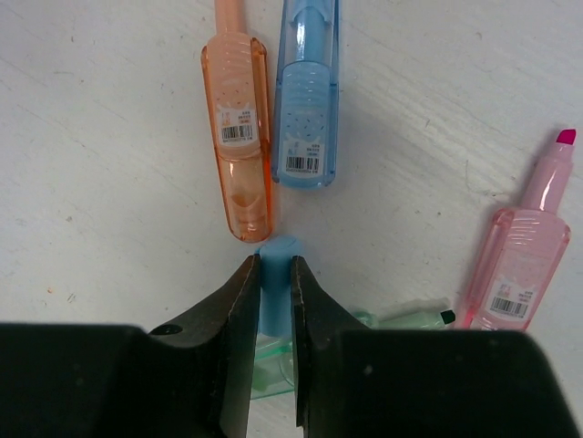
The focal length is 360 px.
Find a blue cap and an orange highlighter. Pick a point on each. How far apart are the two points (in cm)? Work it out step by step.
Blue cap: pixel (278, 251), depth ≈ 14.4 cm
Orange highlighter: pixel (233, 58), depth ≈ 14.0 cm
Gap across the image ≈ 7.8 cm
Depth gap = 14.4 - 14.0 = 0.4 cm
Total distance = √(gap across the image² + depth gap²) = √(7.8² + 0.4²) = 7.8 cm
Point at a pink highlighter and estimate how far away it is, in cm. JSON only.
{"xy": [526, 241], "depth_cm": 13.4}
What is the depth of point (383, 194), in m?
0.15
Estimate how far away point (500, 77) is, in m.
0.14
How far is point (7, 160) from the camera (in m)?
0.18
